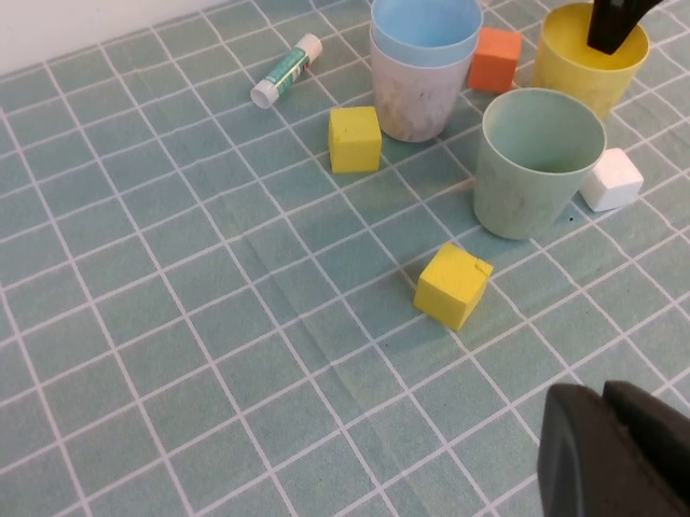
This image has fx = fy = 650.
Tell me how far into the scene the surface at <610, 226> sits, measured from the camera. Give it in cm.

48.2

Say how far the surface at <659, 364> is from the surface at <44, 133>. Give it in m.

0.474

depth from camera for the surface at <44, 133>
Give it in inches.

20.3

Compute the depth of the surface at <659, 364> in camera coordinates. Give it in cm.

42.0

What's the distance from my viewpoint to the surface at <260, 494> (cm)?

36.7

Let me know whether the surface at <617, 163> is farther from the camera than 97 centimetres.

no

